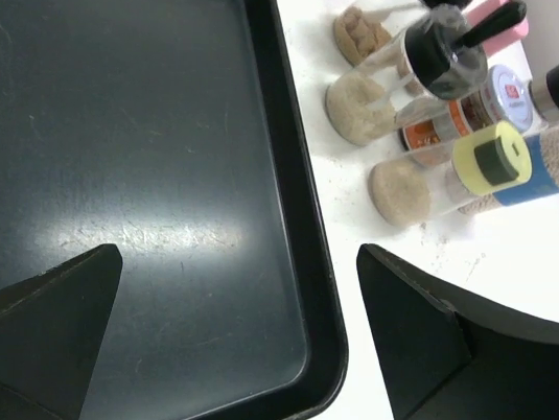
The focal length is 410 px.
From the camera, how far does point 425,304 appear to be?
0.09m

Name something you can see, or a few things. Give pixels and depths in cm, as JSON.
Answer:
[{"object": "bottles", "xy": [415, 109], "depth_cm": 31.2}, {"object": "tray", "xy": [112, 140], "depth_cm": 23.5}]

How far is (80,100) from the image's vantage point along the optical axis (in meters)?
0.23

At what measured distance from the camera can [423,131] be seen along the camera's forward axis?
1.295ft

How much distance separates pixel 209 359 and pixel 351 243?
14.9 centimetres

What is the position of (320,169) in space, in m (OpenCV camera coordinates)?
(0.032, -0.032, 0.331)

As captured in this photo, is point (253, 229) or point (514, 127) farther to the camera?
point (514, 127)

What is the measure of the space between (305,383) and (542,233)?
42.6 cm

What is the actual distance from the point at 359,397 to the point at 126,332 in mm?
175

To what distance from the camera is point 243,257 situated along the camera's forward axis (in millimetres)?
268

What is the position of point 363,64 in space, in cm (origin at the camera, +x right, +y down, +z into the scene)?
(6.7, -11.7, 33.1)

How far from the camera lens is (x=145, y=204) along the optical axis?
0.24m

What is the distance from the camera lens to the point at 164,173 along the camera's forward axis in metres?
0.25

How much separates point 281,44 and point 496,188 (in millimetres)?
189

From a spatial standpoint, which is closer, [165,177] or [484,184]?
[165,177]

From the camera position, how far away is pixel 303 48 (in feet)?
1.18

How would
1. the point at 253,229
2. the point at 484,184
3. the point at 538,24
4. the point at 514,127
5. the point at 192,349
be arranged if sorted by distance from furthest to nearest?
the point at 538,24 → the point at 514,127 → the point at 484,184 → the point at 253,229 → the point at 192,349

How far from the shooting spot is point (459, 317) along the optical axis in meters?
0.08
